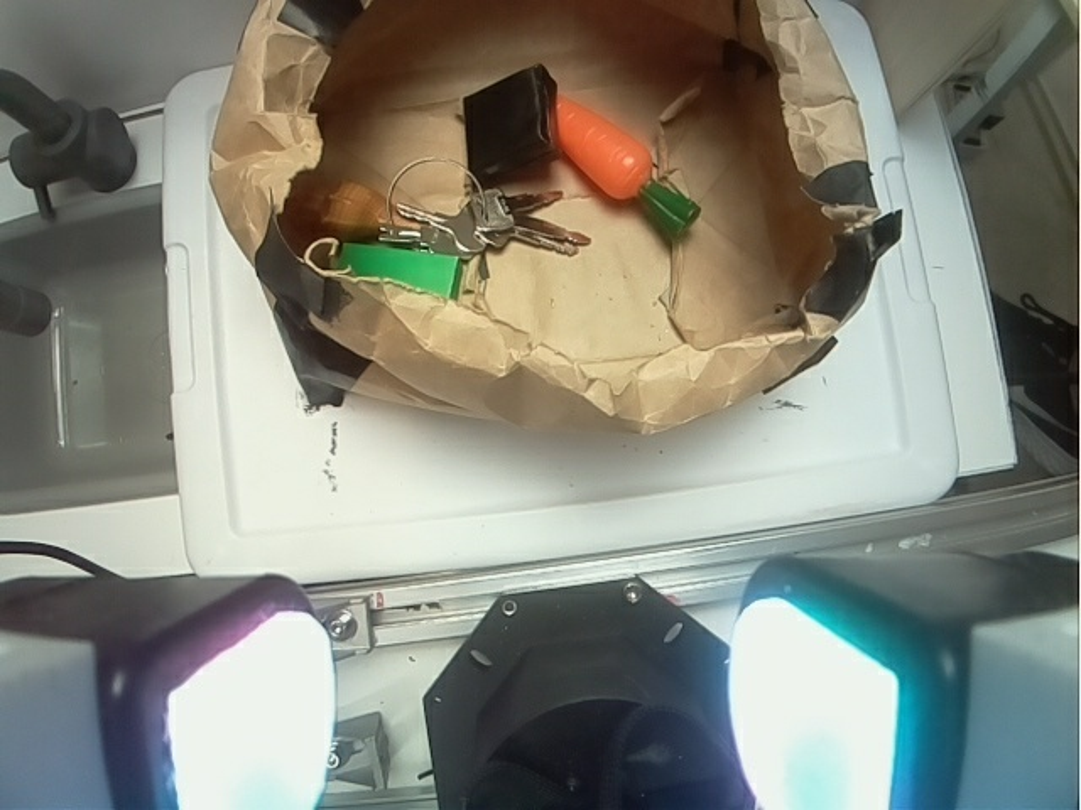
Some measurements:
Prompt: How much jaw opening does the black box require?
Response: 4.9 cm

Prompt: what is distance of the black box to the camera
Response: 27.5 cm

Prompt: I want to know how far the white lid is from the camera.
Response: 28.7 cm

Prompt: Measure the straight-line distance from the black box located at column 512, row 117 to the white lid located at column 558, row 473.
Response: 18.1 cm

